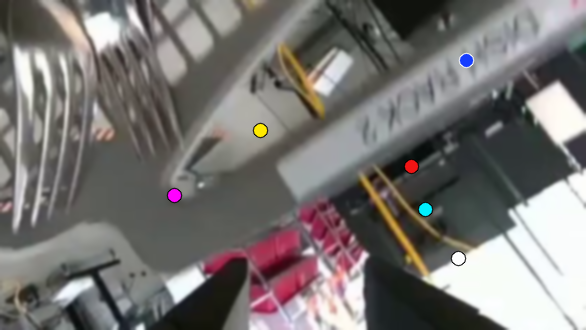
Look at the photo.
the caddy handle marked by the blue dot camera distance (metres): 0.12
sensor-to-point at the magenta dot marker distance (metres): 0.14
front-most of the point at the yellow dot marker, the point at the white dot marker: point at the white dot marker
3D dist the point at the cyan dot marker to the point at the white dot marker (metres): 0.34
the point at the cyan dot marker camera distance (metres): 2.47
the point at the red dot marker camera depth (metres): 2.43
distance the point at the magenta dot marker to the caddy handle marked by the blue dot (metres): 0.09
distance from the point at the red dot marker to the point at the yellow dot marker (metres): 1.39
